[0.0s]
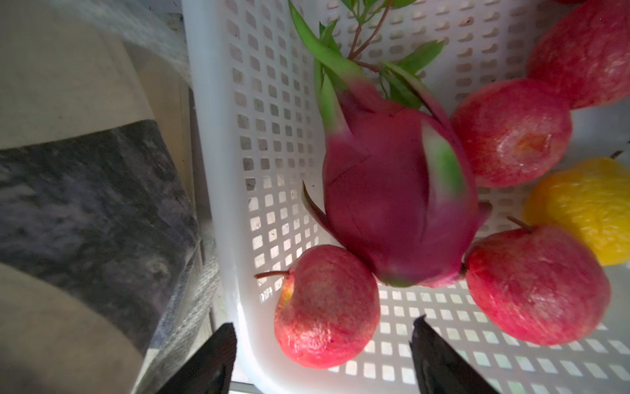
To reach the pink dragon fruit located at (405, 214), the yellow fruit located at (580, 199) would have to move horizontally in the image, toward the left.
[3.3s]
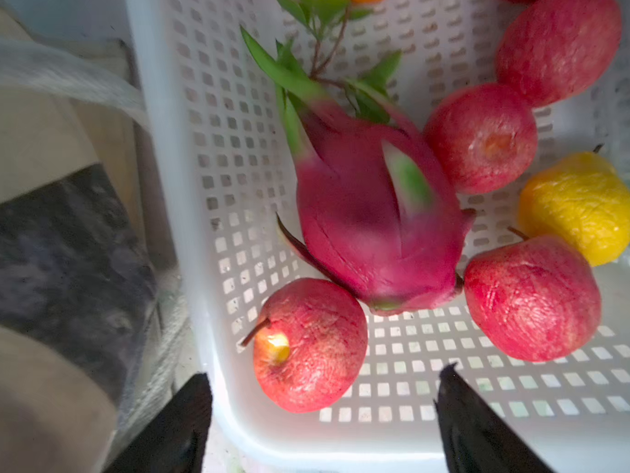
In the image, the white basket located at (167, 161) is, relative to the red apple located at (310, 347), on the left.
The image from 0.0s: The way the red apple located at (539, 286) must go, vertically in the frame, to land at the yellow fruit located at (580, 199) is up.
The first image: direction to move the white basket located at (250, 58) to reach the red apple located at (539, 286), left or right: right
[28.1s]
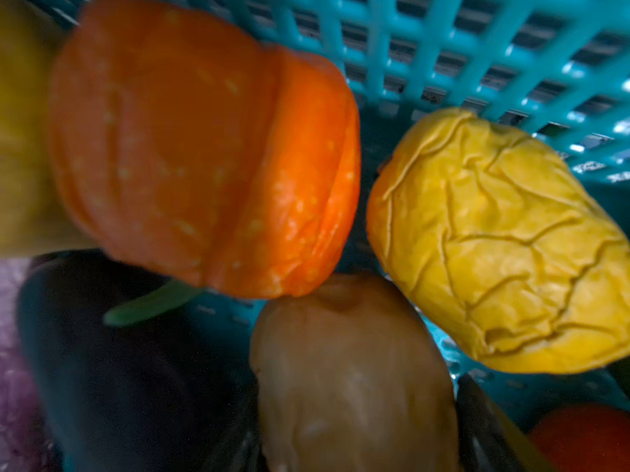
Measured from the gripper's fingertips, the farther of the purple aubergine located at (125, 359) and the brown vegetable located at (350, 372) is the purple aubergine.
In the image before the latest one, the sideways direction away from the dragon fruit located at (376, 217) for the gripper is left.
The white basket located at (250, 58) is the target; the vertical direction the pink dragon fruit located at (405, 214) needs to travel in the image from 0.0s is up.
